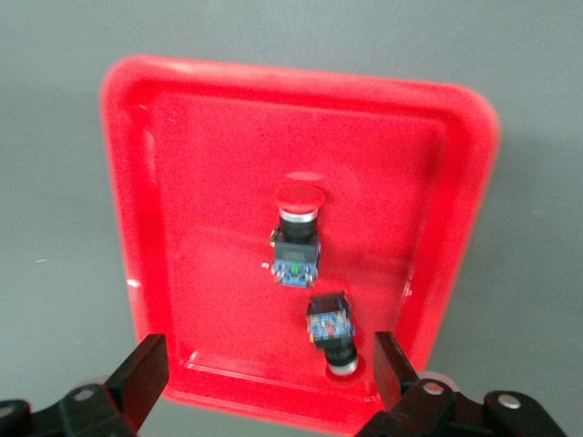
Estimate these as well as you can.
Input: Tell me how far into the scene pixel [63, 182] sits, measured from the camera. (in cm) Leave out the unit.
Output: 31.3
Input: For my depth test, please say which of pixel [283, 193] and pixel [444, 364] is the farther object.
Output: pixel [444, 364]
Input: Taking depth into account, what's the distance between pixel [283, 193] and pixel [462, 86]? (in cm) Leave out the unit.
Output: 14.3
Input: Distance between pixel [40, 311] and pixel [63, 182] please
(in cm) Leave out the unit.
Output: 17.3
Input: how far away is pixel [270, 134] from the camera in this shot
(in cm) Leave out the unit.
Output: 26.6
